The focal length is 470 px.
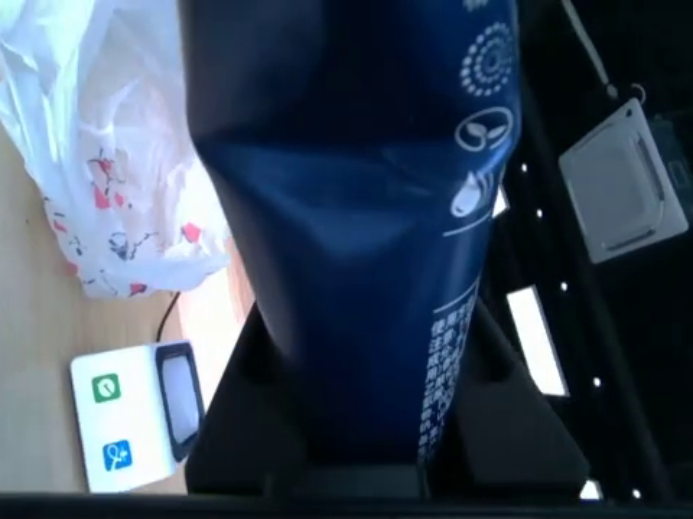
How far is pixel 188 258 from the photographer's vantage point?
44.0 centimetres

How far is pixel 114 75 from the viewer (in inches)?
17.69

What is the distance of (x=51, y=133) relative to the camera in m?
0.249

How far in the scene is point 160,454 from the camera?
310 mm

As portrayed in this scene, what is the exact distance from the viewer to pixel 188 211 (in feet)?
1.673

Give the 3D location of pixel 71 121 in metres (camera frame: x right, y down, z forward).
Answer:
(-0.154, -0.077, 0.257)

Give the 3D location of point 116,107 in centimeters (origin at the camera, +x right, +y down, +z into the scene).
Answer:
(-23.5, -15.5, 47.2)

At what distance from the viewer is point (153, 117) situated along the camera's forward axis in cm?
49.4

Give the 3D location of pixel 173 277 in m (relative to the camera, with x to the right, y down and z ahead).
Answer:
(-0.158, 0.017, 0.426)

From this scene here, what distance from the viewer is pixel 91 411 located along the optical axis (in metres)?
0.296

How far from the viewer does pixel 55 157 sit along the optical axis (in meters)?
0.250

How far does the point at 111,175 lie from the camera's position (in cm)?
48.0
